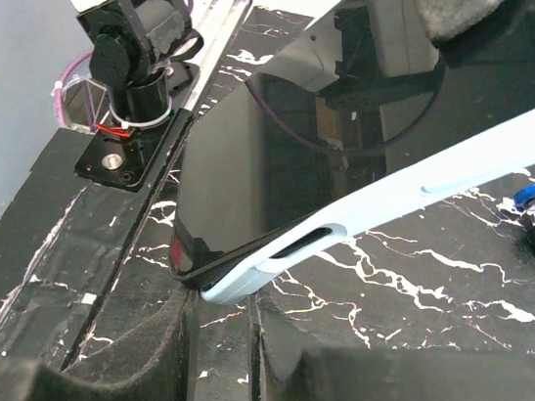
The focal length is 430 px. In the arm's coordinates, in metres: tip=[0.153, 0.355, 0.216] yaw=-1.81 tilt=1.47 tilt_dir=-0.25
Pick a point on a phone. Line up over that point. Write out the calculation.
Phone: at (324, 134)
Spot straight below the gripper: (223, 289)
Error right in the image ≈ 0.021 m
Error up in the image ≈ 0.005 m
Image right, in the arm's axes = (cos(yaw), sin(yaw)) = (cos(-1.81), sin(-1.81)) = (-0.237, -0.972)
Image up, in the arm's axes = (-sin(yaw), cos(yaw)) = (0.972, -0.237)
Move = error right × image right + error up × image up = 0.021 × (-0.237, -0.972) + 0.005 × (0.972, -0.237) = (0.000, -0.022) m
Target = tip + move = (0.153, 0.355) + (0.000, -0.022) = (0.153, 0.333) m
Distance to move = √(0.000² + (-0.022)²) = 0.022 m
Lined up before moving (within 0.02 m)? 0.022 ≥ 0.02, so no
